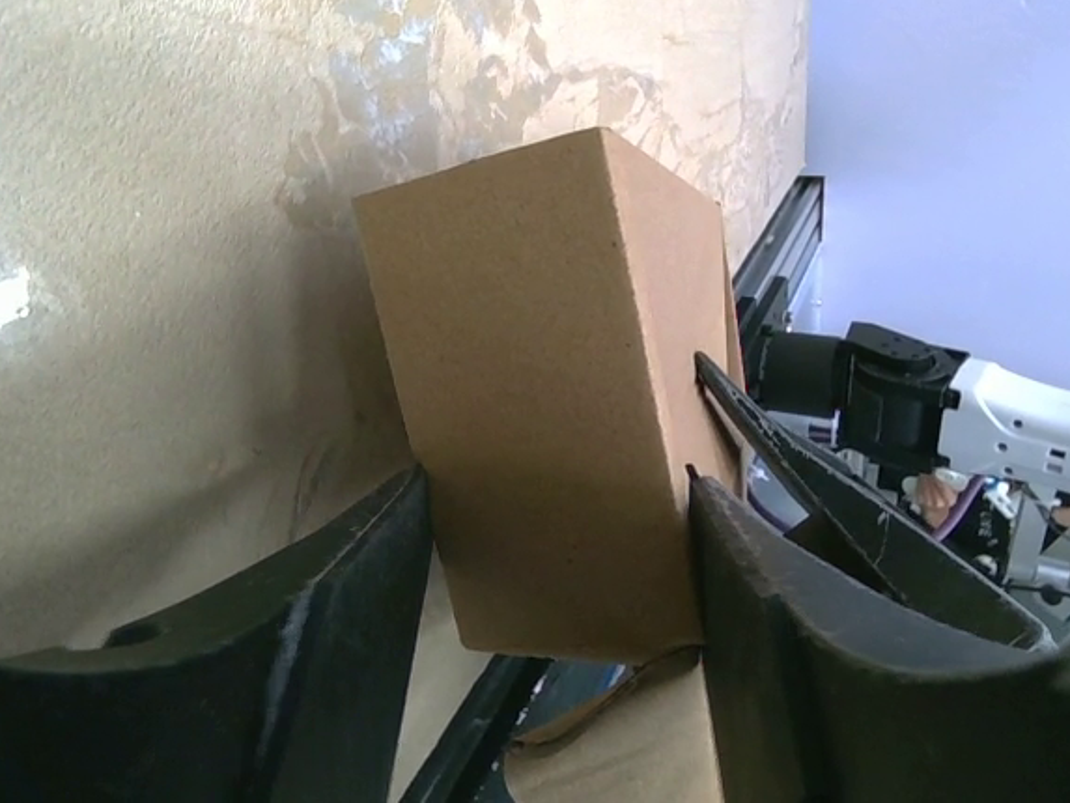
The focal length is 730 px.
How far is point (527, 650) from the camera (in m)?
0.142
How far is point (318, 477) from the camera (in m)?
0.180
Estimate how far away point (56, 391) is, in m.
0.122
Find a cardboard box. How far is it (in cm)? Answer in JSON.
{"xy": [548, 275], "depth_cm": 12.8}
